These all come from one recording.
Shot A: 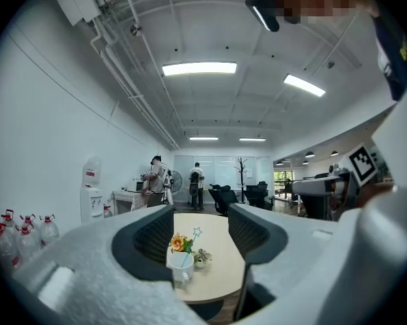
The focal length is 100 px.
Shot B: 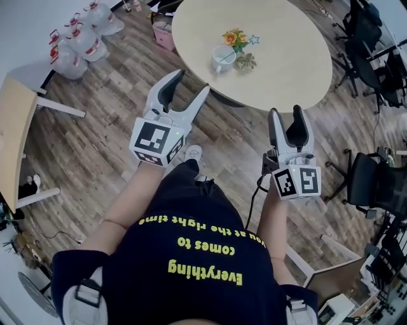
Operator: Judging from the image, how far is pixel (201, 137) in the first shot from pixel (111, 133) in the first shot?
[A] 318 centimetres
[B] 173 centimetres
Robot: [A]
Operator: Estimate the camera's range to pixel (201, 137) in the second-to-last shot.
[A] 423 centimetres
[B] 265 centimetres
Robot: [A]
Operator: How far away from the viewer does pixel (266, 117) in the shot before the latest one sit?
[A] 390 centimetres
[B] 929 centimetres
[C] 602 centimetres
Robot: [A]
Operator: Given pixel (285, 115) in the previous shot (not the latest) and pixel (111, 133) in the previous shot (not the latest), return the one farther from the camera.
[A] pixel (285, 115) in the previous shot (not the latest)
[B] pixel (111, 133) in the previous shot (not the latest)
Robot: [A]
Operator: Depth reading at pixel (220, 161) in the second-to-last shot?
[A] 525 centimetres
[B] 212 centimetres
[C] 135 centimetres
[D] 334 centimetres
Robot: [A]
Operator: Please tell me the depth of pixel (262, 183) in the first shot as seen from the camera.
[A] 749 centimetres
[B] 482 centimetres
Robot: [B]
